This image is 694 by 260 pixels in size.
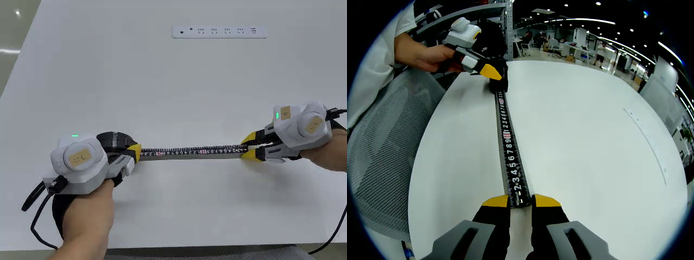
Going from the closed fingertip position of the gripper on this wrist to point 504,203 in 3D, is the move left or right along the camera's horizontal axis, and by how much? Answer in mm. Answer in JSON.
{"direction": "left", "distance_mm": 19}

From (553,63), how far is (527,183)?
64.2cm

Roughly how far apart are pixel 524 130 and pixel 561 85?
23.8cm

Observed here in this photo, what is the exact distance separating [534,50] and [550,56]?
1034 millimetres

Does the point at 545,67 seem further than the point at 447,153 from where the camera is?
Yes

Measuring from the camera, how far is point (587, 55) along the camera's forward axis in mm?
3021

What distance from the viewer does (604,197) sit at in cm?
11.4

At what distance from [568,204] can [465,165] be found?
0.145 m

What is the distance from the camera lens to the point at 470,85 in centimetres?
33.8

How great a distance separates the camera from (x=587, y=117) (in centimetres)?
21.3

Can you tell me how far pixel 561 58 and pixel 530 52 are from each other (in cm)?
121.2

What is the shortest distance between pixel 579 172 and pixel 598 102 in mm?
240

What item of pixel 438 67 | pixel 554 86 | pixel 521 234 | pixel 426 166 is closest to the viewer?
pixel 521 234

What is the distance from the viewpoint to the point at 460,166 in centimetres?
14.4

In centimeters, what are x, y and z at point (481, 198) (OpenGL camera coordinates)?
(-4.9, -7.4, -12.1)

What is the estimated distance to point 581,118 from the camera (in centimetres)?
21.1

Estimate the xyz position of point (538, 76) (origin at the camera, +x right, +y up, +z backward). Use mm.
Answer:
(57, 212, -363)

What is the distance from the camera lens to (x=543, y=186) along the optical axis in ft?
0.429

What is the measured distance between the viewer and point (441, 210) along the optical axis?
0.102m

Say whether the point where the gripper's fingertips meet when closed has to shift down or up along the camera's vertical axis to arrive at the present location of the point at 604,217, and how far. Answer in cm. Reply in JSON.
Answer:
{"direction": "down", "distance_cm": 4.7}

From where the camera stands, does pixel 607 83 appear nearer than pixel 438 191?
No

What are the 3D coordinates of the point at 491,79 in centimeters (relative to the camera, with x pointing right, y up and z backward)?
(-7.7, 14.9, -26.4)

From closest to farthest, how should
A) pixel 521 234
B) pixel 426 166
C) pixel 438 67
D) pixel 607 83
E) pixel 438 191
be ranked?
pixel 521 234 < pixel 438 191 < pixel 426 166 < pixel 438 67 < pixel 607 83

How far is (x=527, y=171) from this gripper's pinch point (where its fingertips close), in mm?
26

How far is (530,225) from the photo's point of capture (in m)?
0.102

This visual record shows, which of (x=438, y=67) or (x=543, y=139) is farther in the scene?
(x=438, y=67)

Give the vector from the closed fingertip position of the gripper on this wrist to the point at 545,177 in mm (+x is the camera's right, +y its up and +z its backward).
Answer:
(26, 11, -13)
